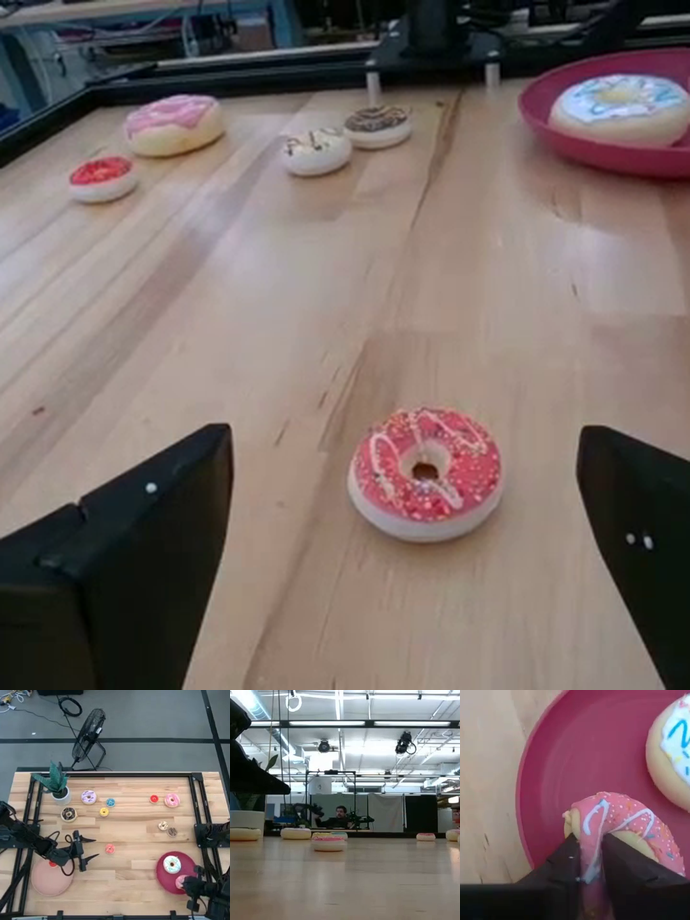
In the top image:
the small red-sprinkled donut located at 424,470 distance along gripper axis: 8.1 centimeters
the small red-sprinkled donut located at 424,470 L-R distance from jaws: right by 1.3 centimeters
